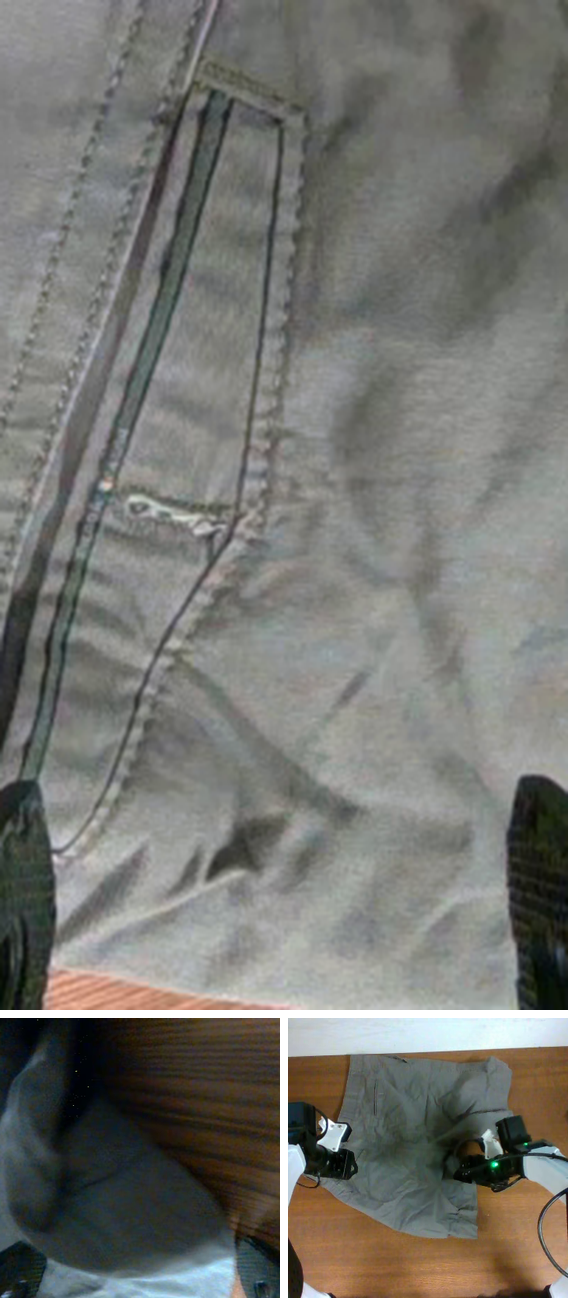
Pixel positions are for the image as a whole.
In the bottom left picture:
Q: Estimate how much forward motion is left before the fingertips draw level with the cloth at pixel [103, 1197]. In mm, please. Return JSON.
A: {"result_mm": 12}
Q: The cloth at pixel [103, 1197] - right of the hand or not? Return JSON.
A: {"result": false}
